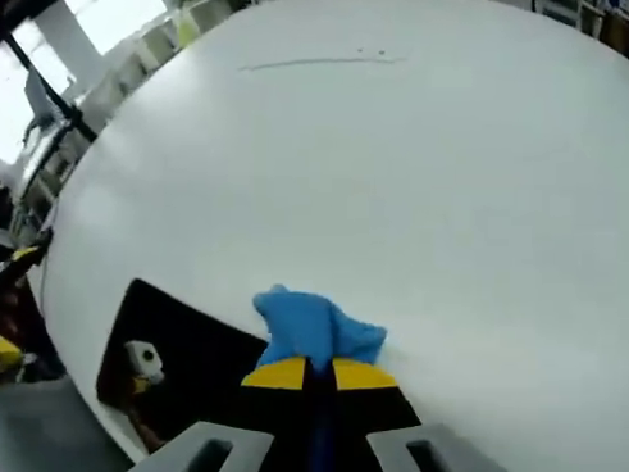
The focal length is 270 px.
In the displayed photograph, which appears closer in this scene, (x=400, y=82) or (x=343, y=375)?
(x=343, y=375)

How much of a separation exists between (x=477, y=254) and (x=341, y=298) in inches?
4.32

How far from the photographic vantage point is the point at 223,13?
277.4 cm

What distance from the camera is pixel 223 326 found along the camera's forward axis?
0.20 metres

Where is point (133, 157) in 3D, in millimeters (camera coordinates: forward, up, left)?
(388, 141, 320)

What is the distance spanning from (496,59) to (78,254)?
29.56 inches

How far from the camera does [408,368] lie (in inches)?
6.16

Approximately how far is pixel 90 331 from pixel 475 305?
408mm

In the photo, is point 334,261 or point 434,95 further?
point 434,95

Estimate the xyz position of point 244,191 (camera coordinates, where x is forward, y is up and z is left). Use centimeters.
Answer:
(26.6, 4.5, 7.1)

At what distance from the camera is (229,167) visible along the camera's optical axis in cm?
29.1

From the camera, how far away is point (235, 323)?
20.0cm

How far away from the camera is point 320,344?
0.357 ft

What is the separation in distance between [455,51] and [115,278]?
1.942 feet

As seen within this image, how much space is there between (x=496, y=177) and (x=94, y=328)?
0.47m

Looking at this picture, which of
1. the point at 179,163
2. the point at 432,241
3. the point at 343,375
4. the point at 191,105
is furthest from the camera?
the point at 191,105

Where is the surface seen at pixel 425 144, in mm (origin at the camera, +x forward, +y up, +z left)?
(240, 90, -110)

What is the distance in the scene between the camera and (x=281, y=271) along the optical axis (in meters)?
0.21

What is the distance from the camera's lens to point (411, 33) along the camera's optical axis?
37.4 centimetres

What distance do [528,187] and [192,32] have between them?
413.8cm

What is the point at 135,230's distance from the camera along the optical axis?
0.952 ft

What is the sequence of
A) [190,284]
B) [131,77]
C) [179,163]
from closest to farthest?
[190,284]
[179,163]
[131,77]

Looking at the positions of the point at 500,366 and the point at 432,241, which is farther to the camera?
the point at 432,241
